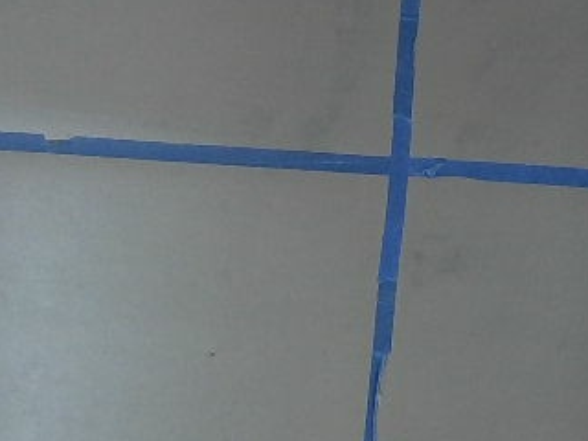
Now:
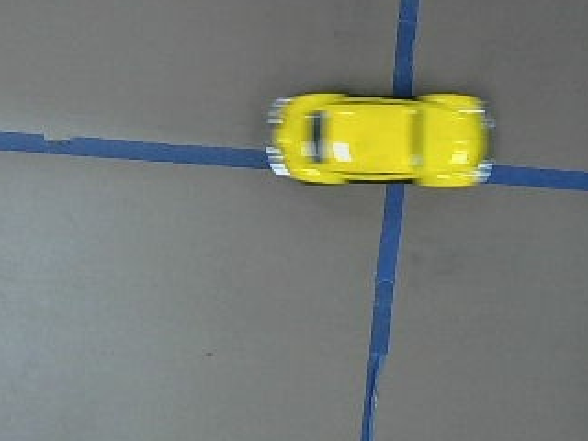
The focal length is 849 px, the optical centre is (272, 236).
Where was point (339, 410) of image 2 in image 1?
[341, 410]
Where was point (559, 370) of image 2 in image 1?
[563, 368]
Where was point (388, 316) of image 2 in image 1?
[391, 315]
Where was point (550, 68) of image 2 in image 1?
[552, 65]
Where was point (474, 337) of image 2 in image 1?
[478, 335]
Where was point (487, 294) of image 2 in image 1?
[490, 293]
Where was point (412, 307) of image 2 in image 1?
[415, 306]
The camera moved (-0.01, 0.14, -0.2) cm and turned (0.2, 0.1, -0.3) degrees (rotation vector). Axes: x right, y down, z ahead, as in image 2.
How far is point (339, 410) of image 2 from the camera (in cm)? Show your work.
In image 1: (341, 410)
Lens distortion: small
Corrected for the turn = (341, 410) rotated by (-0.2, -0.1, 0.3) degrees = (339, 413)
Disparity in y = 413 - 410 = 3 px, too small to triangulate
Depth by eye ~ 47.4 cm
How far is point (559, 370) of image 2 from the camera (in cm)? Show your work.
In image 1: (563, 368)
Lens distortion: small
Corrected for the turn = (563, 368) rotated by (-0.2, -0.1, 0.3) degrees = (561, 372)
Disparity in x = 561 - 559 = 2 px, too small to triangulate
Depth by eye ~ 46.8 cm
